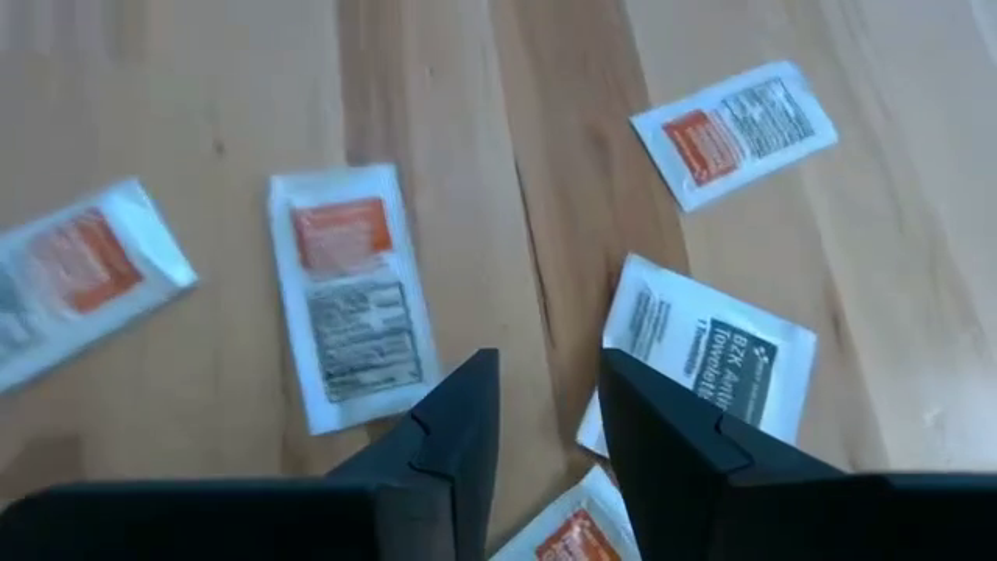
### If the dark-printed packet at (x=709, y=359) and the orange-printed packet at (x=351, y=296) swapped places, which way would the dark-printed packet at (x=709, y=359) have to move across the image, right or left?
Left

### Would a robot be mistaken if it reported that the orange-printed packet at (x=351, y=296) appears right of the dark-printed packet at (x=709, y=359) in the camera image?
Yes

